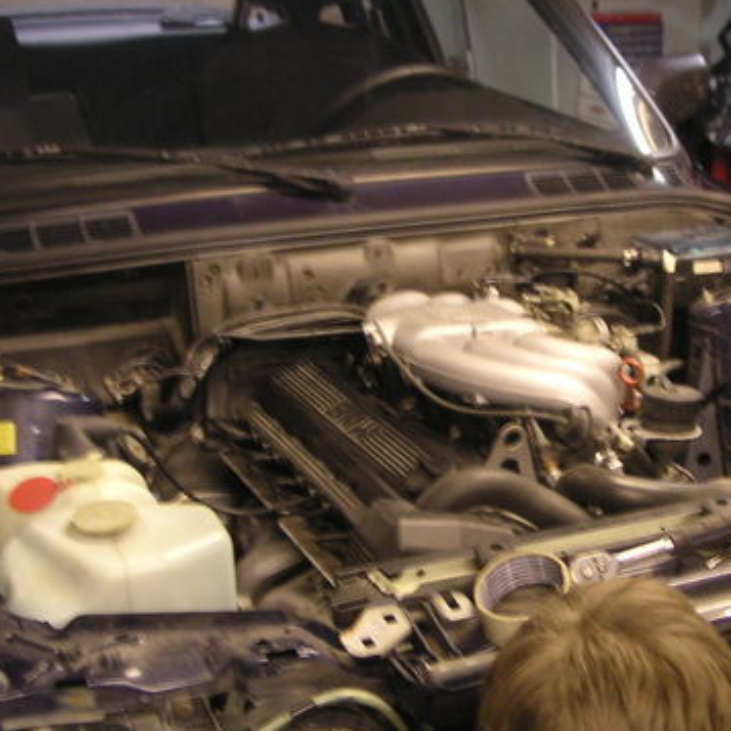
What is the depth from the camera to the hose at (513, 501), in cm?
163.0
